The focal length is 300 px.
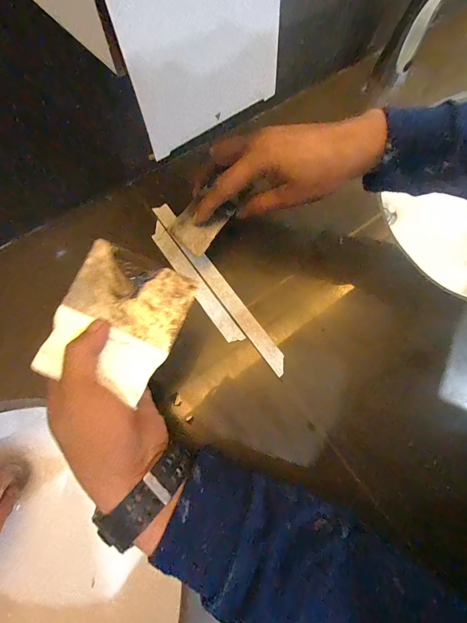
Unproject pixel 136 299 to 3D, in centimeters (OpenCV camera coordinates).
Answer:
(-7.5, -0.9, 23.0)

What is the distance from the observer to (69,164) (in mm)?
346

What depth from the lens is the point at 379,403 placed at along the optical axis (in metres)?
0.33

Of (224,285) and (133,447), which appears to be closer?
(133,447)

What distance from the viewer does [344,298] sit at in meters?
0.36

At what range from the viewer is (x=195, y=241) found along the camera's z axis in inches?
12.02

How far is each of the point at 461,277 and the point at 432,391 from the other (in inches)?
14.60

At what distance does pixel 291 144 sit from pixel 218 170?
3.19 inches

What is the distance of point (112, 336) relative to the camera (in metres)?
0.22

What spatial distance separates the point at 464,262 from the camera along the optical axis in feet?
1.87

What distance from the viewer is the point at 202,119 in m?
0.22

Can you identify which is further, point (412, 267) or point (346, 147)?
point (412, 267)

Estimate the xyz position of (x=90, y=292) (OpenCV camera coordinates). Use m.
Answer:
(-0.110, -0.014, 0.229)

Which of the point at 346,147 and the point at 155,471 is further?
the point at 346,147

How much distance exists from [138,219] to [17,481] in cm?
41.0

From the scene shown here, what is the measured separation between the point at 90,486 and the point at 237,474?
10.8 centimetres

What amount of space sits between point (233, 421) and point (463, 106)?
1.099 feet

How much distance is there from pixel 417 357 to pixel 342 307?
100 millimetres

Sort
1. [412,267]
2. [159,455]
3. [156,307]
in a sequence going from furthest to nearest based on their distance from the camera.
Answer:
[412,267] → [156,307] → [159,455]

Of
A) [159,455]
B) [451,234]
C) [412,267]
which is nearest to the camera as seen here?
[159,455]

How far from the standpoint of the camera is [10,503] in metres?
0.40

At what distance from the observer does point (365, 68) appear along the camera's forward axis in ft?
1.60

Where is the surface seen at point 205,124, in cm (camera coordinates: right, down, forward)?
(-2.1, -14.0, 22.3)
